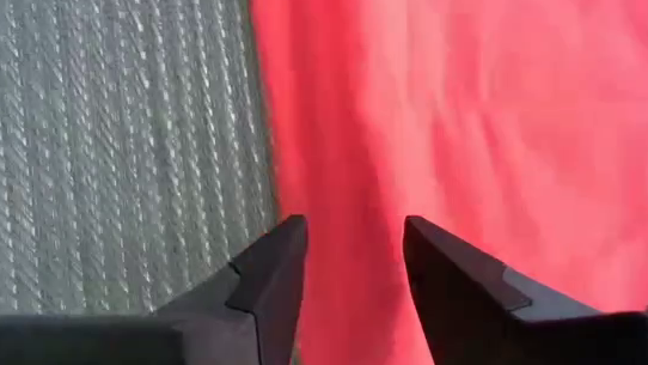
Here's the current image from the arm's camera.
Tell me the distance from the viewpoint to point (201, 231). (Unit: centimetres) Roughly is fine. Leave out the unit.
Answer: 13
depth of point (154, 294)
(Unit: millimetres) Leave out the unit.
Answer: 131
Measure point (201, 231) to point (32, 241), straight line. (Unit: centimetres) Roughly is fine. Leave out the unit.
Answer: 5
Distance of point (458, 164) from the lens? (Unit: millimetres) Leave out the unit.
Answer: 137
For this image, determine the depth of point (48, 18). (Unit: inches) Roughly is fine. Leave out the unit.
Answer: 5
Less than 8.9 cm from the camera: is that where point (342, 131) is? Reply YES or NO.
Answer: NO
